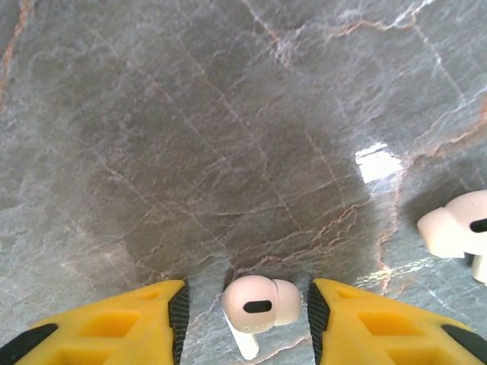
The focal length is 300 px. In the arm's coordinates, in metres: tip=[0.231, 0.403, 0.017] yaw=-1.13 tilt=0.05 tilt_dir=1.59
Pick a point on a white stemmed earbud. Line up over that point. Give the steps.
White stemmed earbud: at (256, 306)
Where the gripper would land: (247, 291)
Offset right in the picture ≈ 0.003 m
Offset up in the picture ≈ 0.008 m (measured parallel to the ground, though from here the point appears below the landing spot)
Picture right, in the arm's axes = (cos(yaw), sin(yaw)) = (cos(-1.13), sin(-1.13)) = (0.427, -0.904)
Picture up, in the arm's axes = (-sin(yaw), cos(yaw)) = (0.904, 0.427)
Move = offset right × picture right + offset up × picture up = 0.003 × (0.427, -0.904) + 0.008 × (0.904, 0.427) = (0.009, 0.001) m
New position = tip + move = (0.231, 0.403) + (0.009, 0.001) = (0.240, 0.404) m
Distance to move = √(0.009² + 0.001²) = 0.009 m
Lined up already (within 0.02 m)? 0.009 < 0.02, so yes
